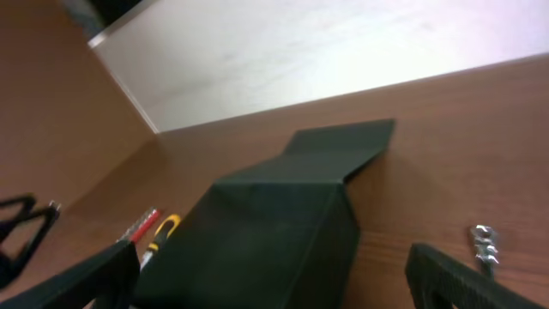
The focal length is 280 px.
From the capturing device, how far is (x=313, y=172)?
1.130 feet

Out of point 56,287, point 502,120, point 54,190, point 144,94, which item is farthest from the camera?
point 144,94

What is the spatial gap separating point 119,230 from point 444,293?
64.7cm

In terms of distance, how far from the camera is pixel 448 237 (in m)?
0.276

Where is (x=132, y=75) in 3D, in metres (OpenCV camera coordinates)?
(-0.490, -0.275, 0.973)

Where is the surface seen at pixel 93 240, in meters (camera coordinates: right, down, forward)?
(-0.390, 0.190, 0.601)

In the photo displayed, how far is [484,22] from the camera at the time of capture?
469 mm

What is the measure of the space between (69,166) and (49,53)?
37.1cm

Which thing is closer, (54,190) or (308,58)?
(308,58)

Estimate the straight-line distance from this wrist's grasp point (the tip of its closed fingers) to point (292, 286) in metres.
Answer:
0.140

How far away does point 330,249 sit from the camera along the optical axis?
263 millimetres

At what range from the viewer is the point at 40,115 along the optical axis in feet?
2.821

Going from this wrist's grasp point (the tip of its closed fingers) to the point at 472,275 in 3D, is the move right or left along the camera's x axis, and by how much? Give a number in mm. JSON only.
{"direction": "right", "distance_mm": 50}

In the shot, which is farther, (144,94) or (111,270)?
(144,94)

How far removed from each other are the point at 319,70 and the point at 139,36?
1.882 ft

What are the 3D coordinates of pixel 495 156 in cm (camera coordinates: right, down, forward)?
(26.8, 0.4, 33.1)

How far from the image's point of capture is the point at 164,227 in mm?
464

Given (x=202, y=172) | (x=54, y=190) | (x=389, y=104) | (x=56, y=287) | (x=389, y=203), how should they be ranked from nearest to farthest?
(x=56, y=287)
(x=389, y=203)
(x=389, y=104)
(x=202, y=172)
(x=54, y=190)

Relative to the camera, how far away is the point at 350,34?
57.4cm

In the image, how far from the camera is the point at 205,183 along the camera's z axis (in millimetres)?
597

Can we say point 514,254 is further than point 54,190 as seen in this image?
No

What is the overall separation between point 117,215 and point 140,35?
1.774 feet

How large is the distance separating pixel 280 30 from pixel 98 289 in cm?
64.6

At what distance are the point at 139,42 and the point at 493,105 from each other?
0.910 m

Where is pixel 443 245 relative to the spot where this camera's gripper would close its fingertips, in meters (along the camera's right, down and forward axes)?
(0.169, 0.056, 0.176)

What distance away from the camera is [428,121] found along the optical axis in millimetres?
441

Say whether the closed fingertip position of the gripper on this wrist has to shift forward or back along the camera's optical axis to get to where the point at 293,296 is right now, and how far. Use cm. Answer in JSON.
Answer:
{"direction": "forward", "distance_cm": 11.9}
